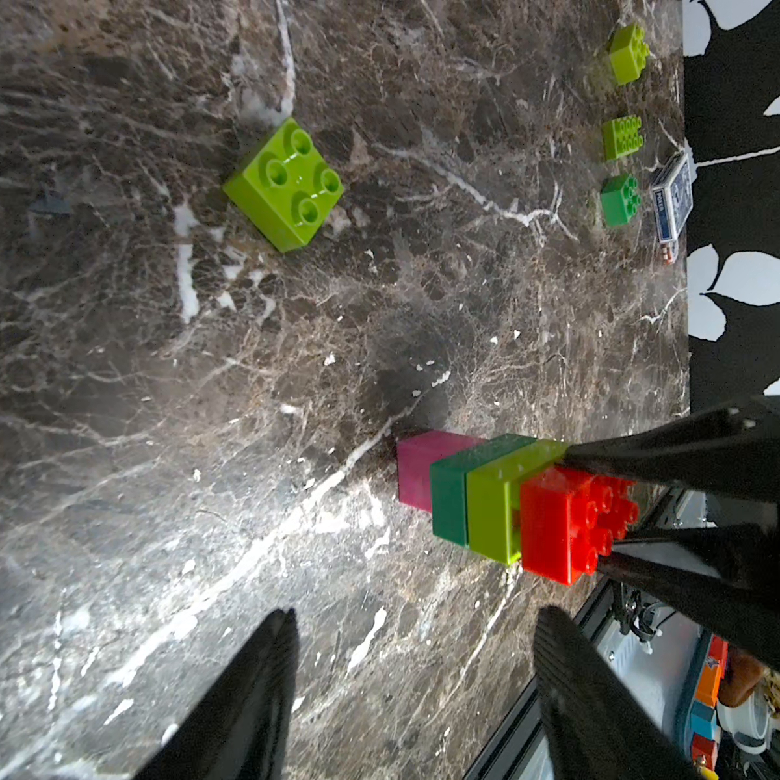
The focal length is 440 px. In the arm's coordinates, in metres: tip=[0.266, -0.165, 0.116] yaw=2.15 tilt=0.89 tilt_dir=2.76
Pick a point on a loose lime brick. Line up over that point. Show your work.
Loose lime brick: pixel (283, 182)
Going straight down, the gripper lands at: (219, 519)
Offset right in the image ≈ 0.012 m
Offset up in the image ≈ 0.115 m
Image right, in the arm's axes = (cos(yaw), sin(yaw)) = (cos(2.15), sin(2.15)) = (-0.547, 0.837)
Image up, in the arm's axes = (-sin(yaw), cos(yaw)) = (-0.837, -0.547)
Move = offset right × image right + offset up × image up = 0.012 × (-0.547, 0.837) + 0.115 × (-0.837, -0.547) = (-0.103, -0.053) m
Goal = tip + move = (0.266, -0.165) + (-0.103, -0.053) = (0.163, -0.218) m
Length of the move = √((-0.103)² + (-0.053)²) = 0.116 m
Lined up before moving (within 0.02 m)? 0.116 ≥ 0.02, so no
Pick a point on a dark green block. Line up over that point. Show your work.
Dark green block: pixel (619, 199)
Going straight down, the gripper lands at: (219, 519)
Offset right in the image ≈ 0.351 m
Offset up in the image ≈ 0.201 m
Image right, in the arm's axes = (cos(yaw), sin(yaw)) = (cos(2.15), sin(2.15)) = (-0.547, 0.837)
Image up, in the arm's axes = (-sin(yaw), cos(yaw)) = (-0.837, -0.547)
Move = offset right × image right + offset up × image up = 0.351 × (-0.547, 0.837) + 0.201 × (-0.837, -0.547) = (-0.360, 0.184) m
Goal = tip + move = (0.266, -0.165) + (-0.360, 0.184) = (-0.094, 0.019) m
Length of the move = √((-0.360)² + 0.184²) = 0.404 m
Lined up before moving (within 0.02 m)? 0.404 ≥ 0.02, so no
